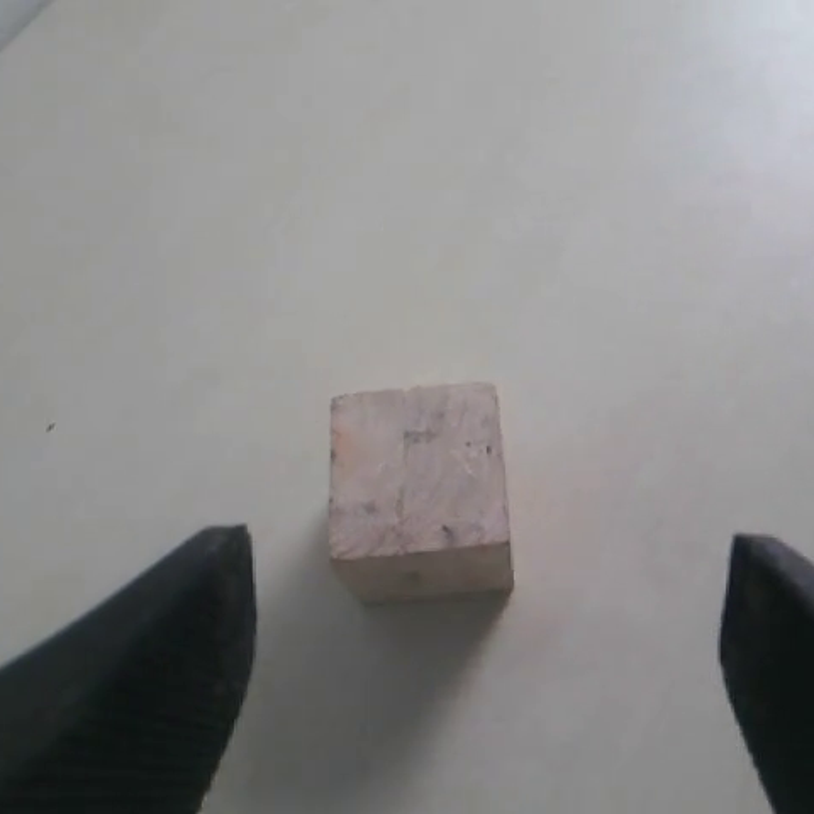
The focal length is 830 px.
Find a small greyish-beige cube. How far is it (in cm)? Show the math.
Position in the image: (418, 473)
Edges: (408, 390), (424, 598)
Apparent span = √((424 - 408)² + (598 - 390)²) = 209 px
Real span ≈ 5.0 cm
Depth = focal length × real span / apparent span = 830 × 5.0 / 209 = 19.9 cm
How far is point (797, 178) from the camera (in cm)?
27.0
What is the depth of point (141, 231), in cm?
27.1
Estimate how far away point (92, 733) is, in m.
0.074
